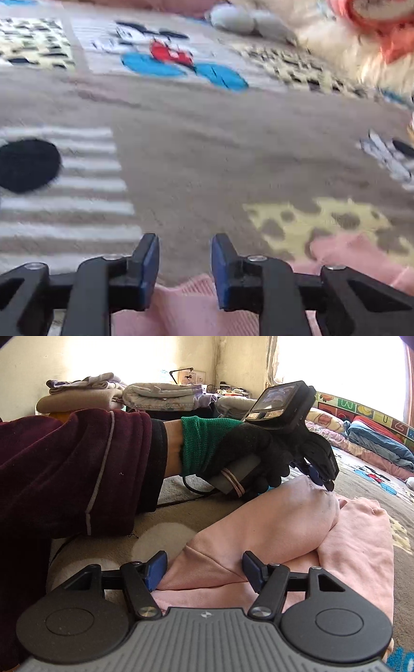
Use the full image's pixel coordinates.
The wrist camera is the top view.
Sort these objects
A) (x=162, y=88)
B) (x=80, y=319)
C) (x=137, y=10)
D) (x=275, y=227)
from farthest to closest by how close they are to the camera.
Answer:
(x=137, y=10), (x=162, y=88), (x=275, y=227), (x=80, y=319)

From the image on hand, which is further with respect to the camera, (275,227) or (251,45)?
(251,45)

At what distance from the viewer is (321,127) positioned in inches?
17.50

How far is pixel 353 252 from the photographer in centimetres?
20.1

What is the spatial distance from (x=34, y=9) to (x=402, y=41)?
0.865 m

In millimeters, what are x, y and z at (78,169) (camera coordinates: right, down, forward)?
(-89, 1, 240)

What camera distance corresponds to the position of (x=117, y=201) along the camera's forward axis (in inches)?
8.79

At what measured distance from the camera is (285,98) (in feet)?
1.665

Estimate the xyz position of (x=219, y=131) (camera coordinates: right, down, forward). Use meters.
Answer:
(0.012, -0.036, 0.351)

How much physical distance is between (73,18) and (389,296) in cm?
74.2

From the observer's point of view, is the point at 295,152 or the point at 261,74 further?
the point at 261,74

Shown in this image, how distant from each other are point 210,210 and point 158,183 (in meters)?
0.043

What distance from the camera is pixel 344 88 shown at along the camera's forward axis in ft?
2.244

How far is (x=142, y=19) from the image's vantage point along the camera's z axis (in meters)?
0.790

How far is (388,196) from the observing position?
33.7 centimetres

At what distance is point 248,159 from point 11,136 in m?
0.202

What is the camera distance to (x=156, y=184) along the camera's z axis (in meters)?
0.251
